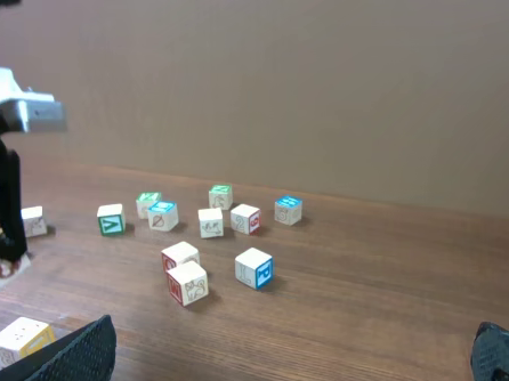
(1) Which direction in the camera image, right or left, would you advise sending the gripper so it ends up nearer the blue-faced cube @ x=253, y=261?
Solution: Left.
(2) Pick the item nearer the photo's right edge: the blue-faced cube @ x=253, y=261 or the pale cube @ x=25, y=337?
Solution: The blue-faced cube.
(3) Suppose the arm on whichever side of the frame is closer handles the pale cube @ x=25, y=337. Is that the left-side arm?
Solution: Yes.
